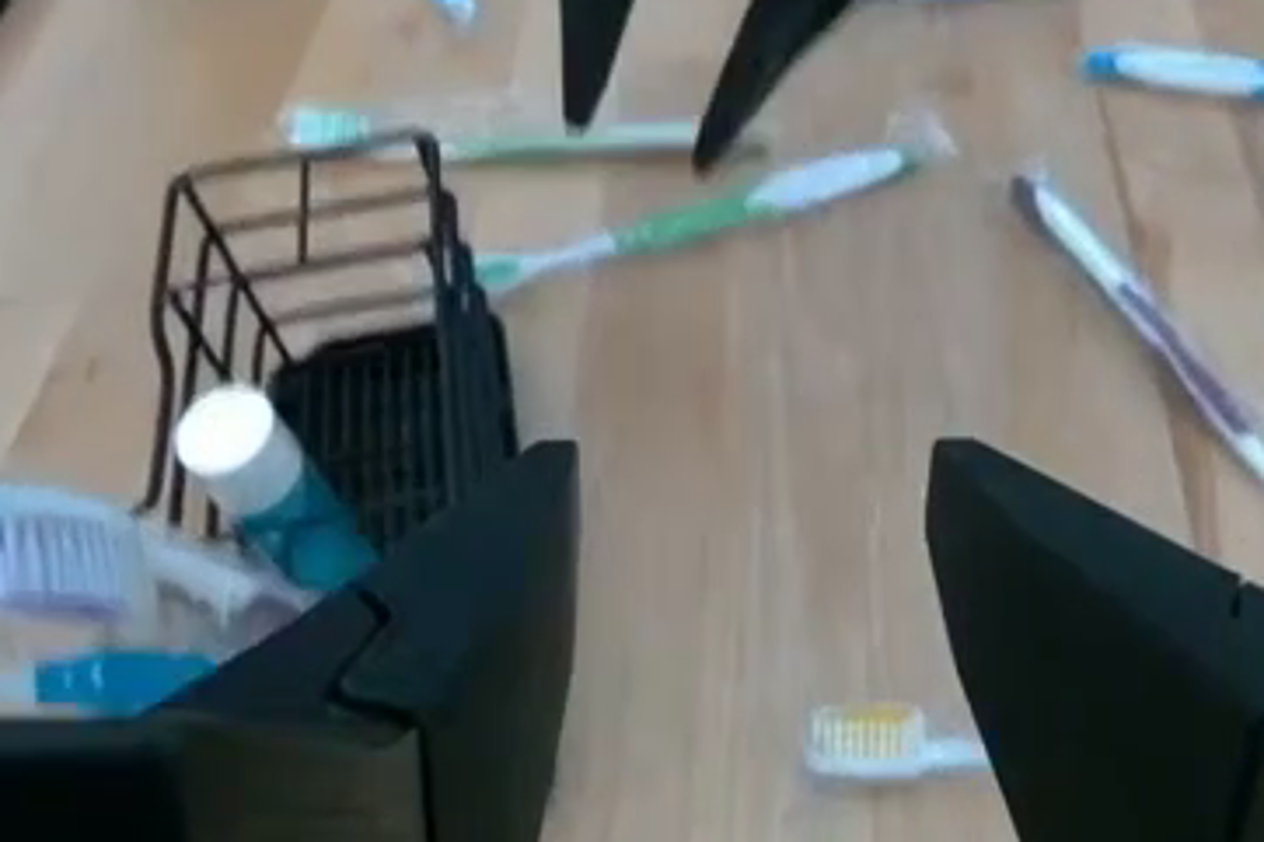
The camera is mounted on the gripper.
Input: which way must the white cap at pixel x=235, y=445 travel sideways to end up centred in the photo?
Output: right
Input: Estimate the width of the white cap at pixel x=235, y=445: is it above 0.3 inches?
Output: yes
